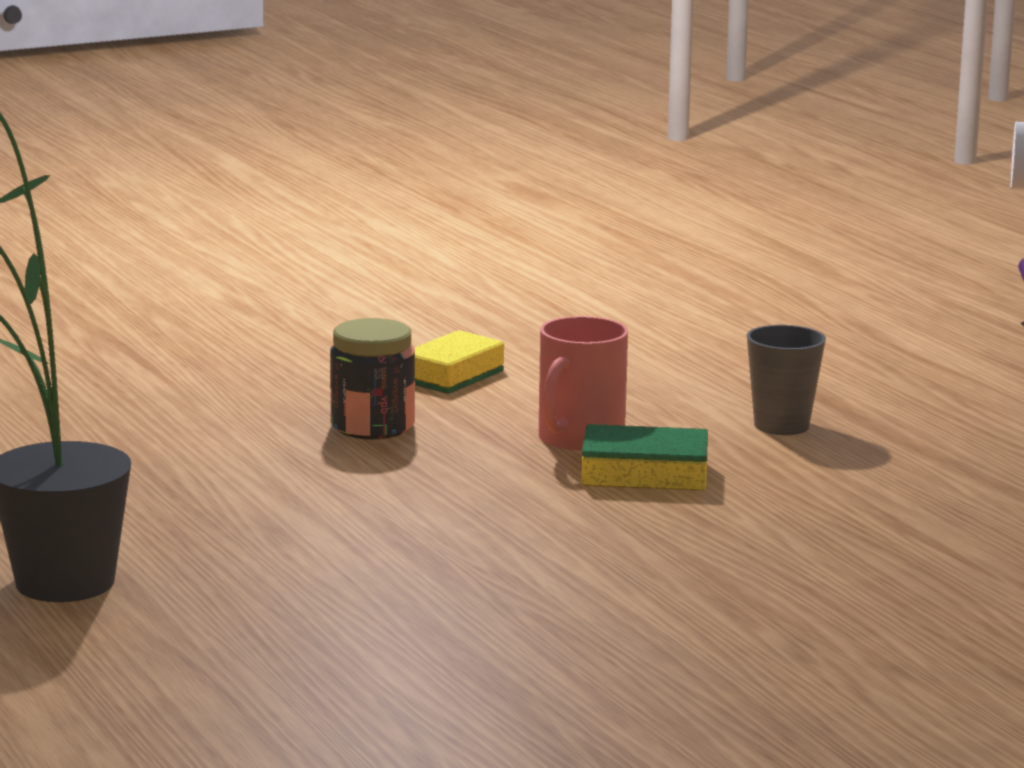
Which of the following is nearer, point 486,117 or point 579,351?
point 579,351

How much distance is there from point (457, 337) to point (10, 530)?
2.191 feet

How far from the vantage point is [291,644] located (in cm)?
200.2

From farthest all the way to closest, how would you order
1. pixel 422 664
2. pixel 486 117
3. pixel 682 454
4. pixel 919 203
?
1. pixel 486 117
2. pixel 919 203
3. pixel 682 454
4. pixel 422 664

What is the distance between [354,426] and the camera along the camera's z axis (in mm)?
2416

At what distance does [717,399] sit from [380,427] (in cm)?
34.2

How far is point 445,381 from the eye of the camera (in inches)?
100.05

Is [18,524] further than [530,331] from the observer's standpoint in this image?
No

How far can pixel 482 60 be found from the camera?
3970 millimetres

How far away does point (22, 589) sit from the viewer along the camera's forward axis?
6.820 feet

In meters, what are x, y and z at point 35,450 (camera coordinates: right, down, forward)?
(-0.378, 0.053, 2.104)

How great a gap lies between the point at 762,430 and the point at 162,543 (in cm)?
59.4

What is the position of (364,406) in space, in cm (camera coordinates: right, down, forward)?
(-13.4, 2.0, 240.7)

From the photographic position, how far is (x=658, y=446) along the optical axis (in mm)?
2322

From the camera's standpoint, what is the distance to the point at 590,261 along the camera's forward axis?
9.762ft

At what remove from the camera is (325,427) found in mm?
2452

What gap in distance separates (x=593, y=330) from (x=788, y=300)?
459 millimetres
